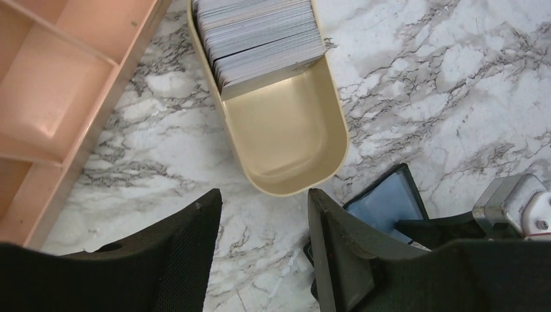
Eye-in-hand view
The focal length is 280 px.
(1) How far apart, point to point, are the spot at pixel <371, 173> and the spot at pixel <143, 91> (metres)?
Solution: Looks like 0.249m.
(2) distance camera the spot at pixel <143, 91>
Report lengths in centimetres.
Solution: That's 23.8cm.
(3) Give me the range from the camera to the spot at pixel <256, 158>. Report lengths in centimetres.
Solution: I'd estimate 27.3cm.
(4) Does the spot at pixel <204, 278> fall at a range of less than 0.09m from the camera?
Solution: No.
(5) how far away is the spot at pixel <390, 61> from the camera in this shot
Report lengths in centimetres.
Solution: That's 31.0cm.
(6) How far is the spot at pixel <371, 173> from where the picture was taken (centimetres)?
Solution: The depth is 32.4cm.
